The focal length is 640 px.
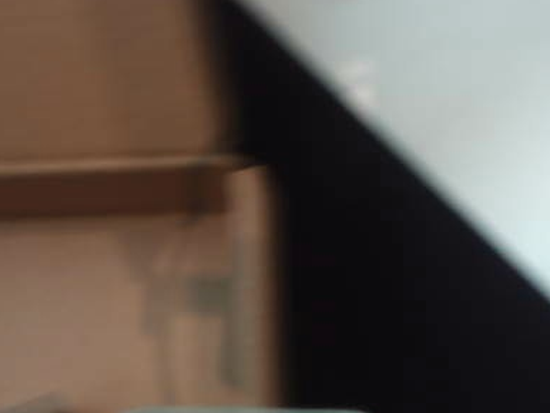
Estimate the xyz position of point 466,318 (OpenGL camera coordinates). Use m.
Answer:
(0.066, -0.038, -0.218)

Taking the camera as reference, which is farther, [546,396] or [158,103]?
[546,396]

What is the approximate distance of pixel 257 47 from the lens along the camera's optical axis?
0.244m

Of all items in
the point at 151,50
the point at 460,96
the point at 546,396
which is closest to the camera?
the point at 151,50

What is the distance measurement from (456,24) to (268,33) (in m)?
0.068

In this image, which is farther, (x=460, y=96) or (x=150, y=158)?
(x=460, y=96)

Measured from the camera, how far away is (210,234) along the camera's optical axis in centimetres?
23.1

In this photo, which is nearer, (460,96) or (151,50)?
(151,50)

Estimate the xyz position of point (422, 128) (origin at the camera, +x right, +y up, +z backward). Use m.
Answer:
(0.053, 0.028, -0.232)

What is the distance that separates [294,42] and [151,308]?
0.362 ft

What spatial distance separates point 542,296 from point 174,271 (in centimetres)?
12.8

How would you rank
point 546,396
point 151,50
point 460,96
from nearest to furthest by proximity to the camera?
point 151,50 → point 546,396 → point 460,96

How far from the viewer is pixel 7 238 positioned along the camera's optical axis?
0.241 meters

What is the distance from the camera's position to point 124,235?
23.6 cm

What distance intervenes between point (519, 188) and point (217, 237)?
0.352ft

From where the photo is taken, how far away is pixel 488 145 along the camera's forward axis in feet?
0.746

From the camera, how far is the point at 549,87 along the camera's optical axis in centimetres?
22.8

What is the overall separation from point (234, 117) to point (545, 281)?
12.4cm

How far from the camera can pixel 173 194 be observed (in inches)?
8.25

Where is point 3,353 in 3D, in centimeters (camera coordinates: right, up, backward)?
(-9.7, -5.3, -23.5)

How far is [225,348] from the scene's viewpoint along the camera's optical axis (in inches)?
8.80

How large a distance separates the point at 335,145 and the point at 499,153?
58 mm

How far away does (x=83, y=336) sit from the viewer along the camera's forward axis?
0.760 ft
